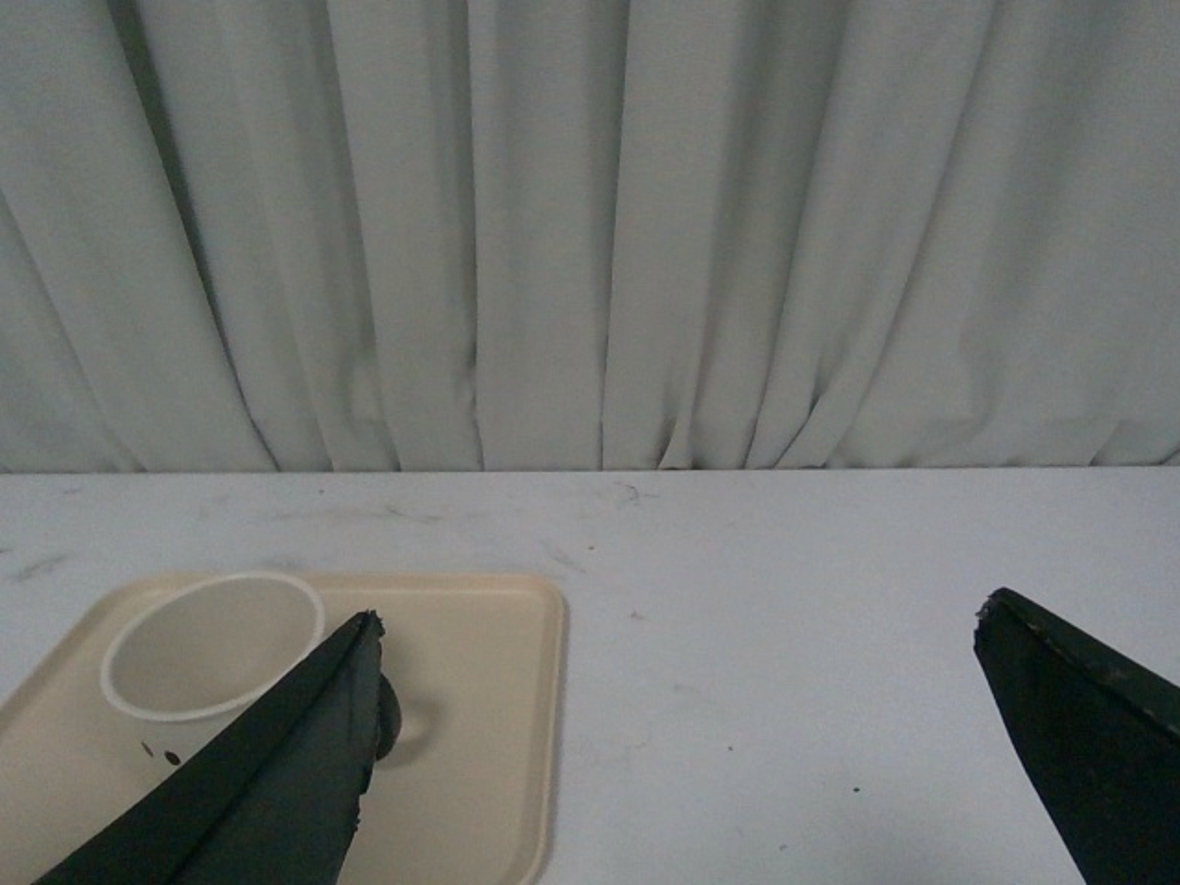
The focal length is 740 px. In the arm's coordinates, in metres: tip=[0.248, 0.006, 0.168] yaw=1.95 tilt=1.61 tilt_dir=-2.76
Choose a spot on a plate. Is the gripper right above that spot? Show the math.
Plate: pixel (489, 740)
Where the gripper would land: below the picture
Gap right in the picture ≈ -0.067 m
Gap up in the picture ≈ 0.195 m
Picture right, in the arm's axes = (cos(yaw), sin(yaw)) = (cos(1.95), sin(1.95)) = (-0.370, 0.929)
Picture up, in the arm's axes = (-sin(yaw), cos(yaw)) = (-0.929, -0.370)
Move = gap right × picture right + gap up × picture up = -0.067 × (-0.370, 0.929) + 0.195 × (-0.929, -0.370) = (-0.156, -0.134) m
Goal = tip + move = (0.248, 0.006) + (-0.156, -0.134) = (0.092, -0.128) m
Distance to move = √((-0.156)² + (-0.134)²) = 0.206 m
Lined up (within 0.02 m)? 0.206 ≥ 0.02, so no
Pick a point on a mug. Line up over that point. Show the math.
Mug: pixel (194, 653)
Where the gripper would land: below the picture
Gap right in the picture ≈ -0.219 m
Gap up in the picture ≈ 0.209 m
Picture right, in the arm's axes = (cos(yaw), sin(yaw)) = (cos(1.95), sin(1.95)) = (-0.370, 0.929)
Picture up, in the arm's axes = (-sin(yaw), cos(yaw)) = (-0.929, -0.370)
Move = gap right × picture right + gap up × picture up = -0.219 × (-0.370, 0.929) + 0.209 × (-0.929, -0.370) = (-0.113, -0.281) m
Goal = tip + move = (0.248, 0.006) + (-0.113, -0.281) = (0.135, -0.275) m
Distance to move = √((-0.113)² + (-0.281)²) = 0.303 m
Lined up before moving (within 0.02 m)? 0.303 ≥ 0.02, so no
